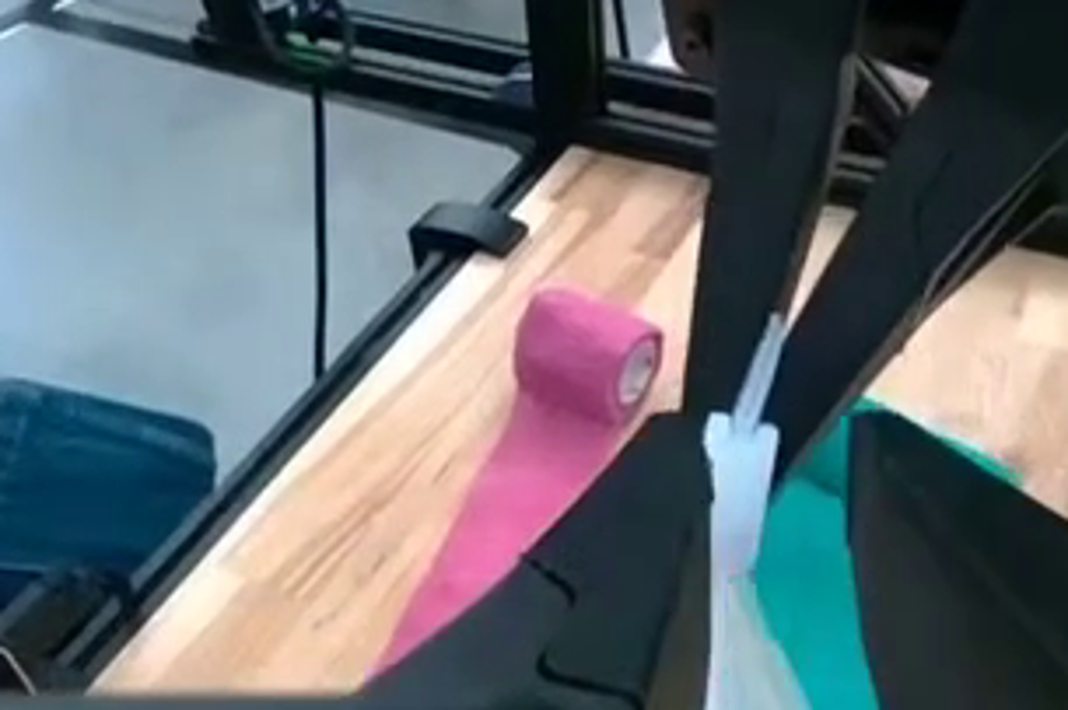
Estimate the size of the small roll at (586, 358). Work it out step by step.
True size ~ 6.2 cm
Edges: (520, 333), (650, 383)
Size in pixels = sqrt((650 - 520)**2 + (383 - 333)**2) = 139 px
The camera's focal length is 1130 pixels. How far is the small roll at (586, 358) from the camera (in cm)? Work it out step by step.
Distance from the camera = focal length * true size / size in pixels = 1130 * 6.2 / 139 = 50.4 cm
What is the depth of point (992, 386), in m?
0.53
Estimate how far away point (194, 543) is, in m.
0.46
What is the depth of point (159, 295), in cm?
170.5
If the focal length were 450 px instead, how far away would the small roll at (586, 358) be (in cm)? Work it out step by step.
Distance from the camera = focal length * true size / size in pixels = 450 * 6.2 / 139 = 20.1 cm
